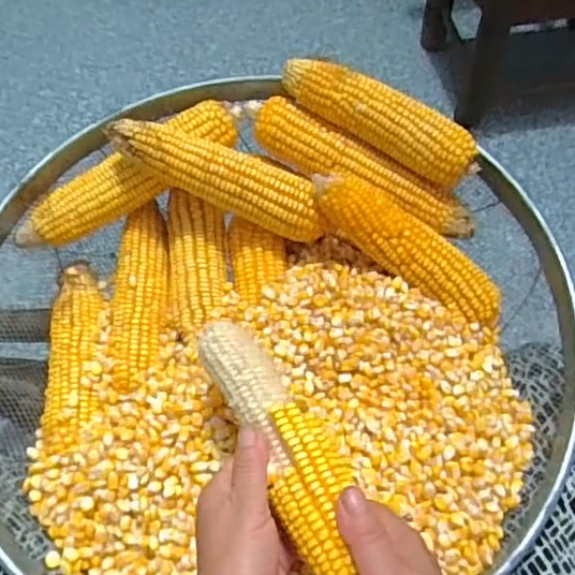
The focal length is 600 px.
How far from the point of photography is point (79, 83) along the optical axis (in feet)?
3.84

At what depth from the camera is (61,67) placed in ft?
3.92

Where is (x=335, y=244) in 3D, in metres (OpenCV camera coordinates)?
(0.046, -0.042, 0.585)

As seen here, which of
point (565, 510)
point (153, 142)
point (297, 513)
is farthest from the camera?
point (153, 142)

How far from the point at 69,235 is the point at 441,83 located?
84.3 cm

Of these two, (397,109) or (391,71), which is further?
(391,71)

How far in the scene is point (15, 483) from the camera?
492 mm

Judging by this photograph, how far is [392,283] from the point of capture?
52.7 centimetres

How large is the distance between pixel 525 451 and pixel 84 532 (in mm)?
340

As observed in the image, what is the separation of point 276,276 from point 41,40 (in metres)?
0.97

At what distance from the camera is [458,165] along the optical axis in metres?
0.52

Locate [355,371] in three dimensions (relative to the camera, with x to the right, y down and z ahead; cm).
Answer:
(5.6, 6.9, 49.1)

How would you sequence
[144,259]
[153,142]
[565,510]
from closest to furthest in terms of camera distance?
1. [565,510]
2. [153,142]
3. [144,259]

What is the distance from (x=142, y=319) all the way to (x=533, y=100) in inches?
36.25

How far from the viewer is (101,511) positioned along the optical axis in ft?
1.49

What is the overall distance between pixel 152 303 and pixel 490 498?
0.33m

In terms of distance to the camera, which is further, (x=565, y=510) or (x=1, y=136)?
(x=1, y=136)

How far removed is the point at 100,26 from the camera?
124.6cm

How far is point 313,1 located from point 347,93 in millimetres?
843

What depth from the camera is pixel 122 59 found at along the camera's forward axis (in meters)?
1.20

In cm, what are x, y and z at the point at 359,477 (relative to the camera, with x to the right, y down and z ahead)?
(5.4, 14.3, 45.3)

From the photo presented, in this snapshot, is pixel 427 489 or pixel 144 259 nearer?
pixel 427 489

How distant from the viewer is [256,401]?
0.38m
